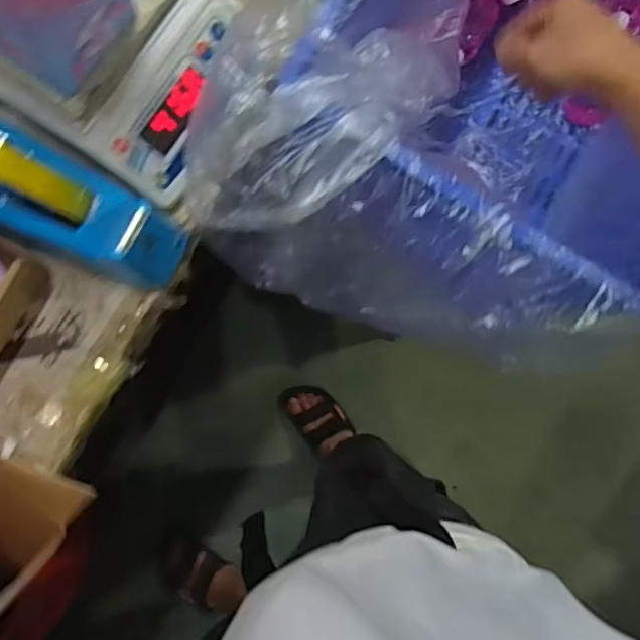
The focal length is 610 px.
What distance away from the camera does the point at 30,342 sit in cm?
50.9

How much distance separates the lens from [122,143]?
47.5 centimetres

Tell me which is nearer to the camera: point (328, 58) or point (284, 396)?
point (328, 58)

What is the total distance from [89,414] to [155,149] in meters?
0.226

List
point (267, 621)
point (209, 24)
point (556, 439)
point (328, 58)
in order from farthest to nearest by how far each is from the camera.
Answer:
1. point (556, 439)
2. point (209, 24)
3. point (328, 58)
4. point (267, 621)

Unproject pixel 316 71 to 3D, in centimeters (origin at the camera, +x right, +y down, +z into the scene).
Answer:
(-0.2, -18.2, 43.8)

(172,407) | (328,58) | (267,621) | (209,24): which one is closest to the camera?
(267,621)

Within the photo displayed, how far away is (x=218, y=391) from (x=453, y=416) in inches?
19.74

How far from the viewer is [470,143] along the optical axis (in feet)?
2.463

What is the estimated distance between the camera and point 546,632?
0.349m

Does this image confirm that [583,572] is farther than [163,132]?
Yes

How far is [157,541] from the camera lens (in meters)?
1.159

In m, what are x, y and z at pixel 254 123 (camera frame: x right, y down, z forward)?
(-0.046, -0.139, 0.424)

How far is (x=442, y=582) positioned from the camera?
0.405 m

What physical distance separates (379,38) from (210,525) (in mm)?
998

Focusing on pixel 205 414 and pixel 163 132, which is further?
pixel 205 414

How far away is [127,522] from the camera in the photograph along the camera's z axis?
3.733ft

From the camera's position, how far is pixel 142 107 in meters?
0.477

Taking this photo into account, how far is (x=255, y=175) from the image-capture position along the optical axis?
437 mm

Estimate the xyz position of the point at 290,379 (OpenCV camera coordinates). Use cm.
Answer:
(-5.9, 11.8, 125.3)

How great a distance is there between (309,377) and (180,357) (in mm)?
267

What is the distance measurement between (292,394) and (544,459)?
1.791ft

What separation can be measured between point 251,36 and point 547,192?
468 mm
